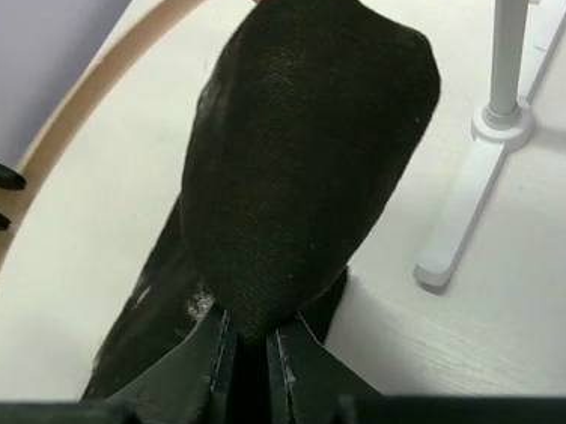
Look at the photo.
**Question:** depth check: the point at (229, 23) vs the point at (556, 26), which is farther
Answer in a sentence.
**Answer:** The farther one is the point at (229, 23).

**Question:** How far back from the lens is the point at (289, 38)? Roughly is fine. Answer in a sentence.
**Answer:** The depth is 135 millimeters.

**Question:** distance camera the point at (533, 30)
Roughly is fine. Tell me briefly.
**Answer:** Roughly 642 millimeters.

